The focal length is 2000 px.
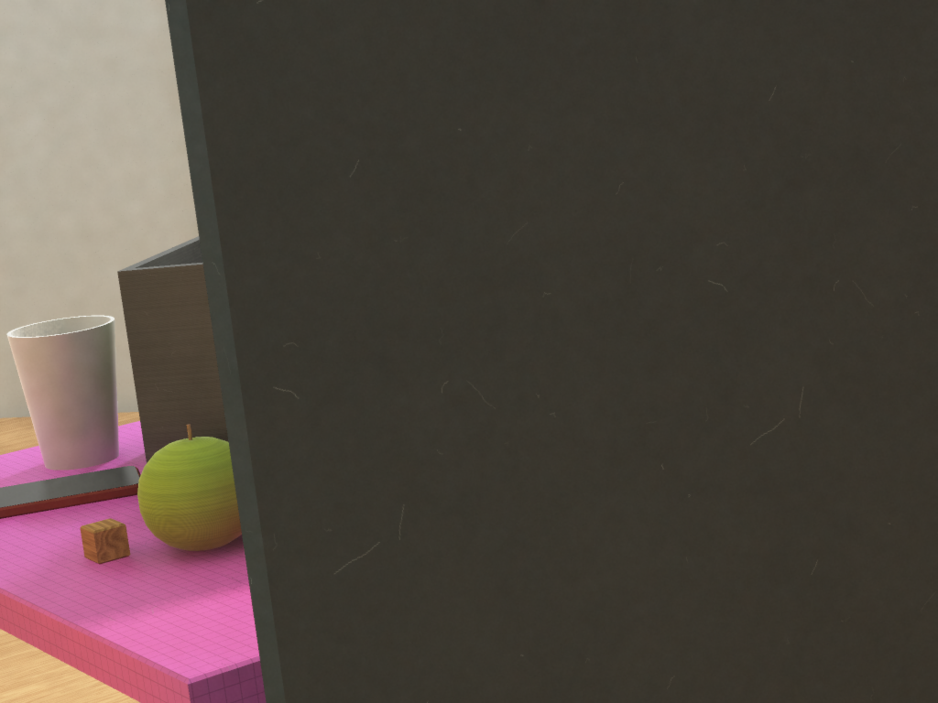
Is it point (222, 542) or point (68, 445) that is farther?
point (68, 445)

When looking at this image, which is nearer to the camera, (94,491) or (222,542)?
(222,542)

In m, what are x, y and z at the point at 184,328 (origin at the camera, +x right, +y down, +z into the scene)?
(-0.199, -0.016, 1.395)

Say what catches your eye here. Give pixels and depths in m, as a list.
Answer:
- cup (70, 388): 1.551 m

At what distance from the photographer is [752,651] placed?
1107 millimetres

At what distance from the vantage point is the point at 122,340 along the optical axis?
555.5 cm

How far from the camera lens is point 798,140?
1093 millimetres

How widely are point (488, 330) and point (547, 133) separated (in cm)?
10.3

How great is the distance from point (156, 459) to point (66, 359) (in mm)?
295

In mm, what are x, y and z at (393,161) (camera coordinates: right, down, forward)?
(-36, -90, 944)

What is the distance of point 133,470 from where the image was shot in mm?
1507

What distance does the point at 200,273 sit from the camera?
1.383 meters

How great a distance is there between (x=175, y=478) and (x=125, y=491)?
8.26 inches

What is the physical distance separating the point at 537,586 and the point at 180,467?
0.332 m

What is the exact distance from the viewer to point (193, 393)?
4.604 feet

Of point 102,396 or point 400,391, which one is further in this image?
point 102,396

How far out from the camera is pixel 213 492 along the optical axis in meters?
1.260

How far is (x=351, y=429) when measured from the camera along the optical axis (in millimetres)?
944
